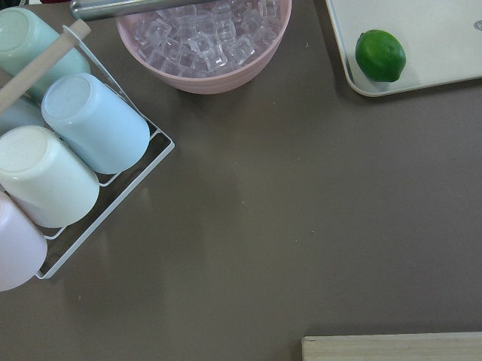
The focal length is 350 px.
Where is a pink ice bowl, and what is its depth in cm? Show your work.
Location: (204, 37)
Opposite edges: (126, 47), (277, 47)
Apparent size = 277 - 126 = 151 px
Actual size ≈ 16.8 cm
Distance = focal length · actual size / apparent size = 350 · 16.8 / 151 = 38.9 cm
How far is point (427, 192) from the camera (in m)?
0.423
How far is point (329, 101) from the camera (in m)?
0.459
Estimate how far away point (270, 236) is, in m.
0.421
